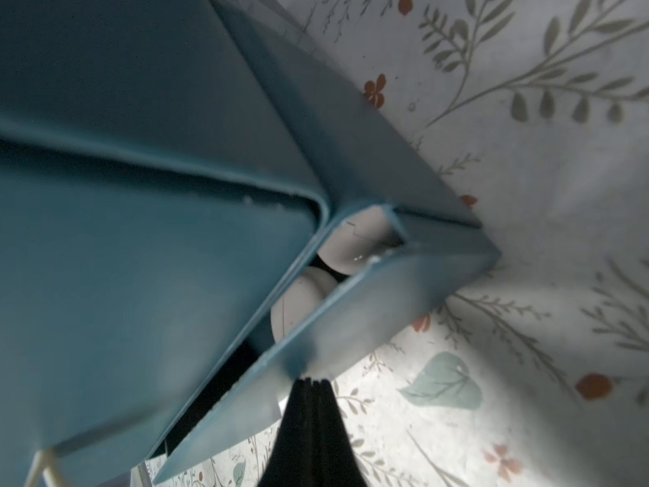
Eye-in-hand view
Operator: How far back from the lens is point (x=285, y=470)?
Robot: approximately 0.059 metres
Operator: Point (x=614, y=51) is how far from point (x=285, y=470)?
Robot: approximately 0.131 metres
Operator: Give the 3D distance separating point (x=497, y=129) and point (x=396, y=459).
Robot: approximately 0.132 metres
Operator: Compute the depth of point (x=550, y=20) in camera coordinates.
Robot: approximately 0.087 metres
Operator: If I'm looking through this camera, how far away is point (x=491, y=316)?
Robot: approximately 0.097 metres
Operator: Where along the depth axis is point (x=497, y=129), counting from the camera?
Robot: approximately 0.097 metres
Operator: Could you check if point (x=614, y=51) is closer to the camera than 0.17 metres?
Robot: yes
